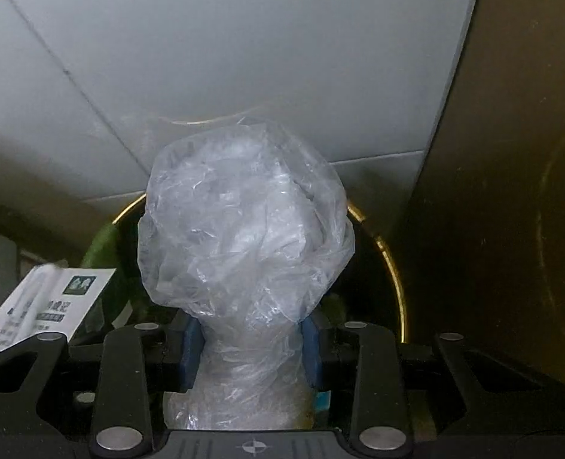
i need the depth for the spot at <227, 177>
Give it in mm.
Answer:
~133 mm
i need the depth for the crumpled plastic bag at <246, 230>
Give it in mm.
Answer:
~126 mm
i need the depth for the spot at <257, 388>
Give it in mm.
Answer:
~121 mm
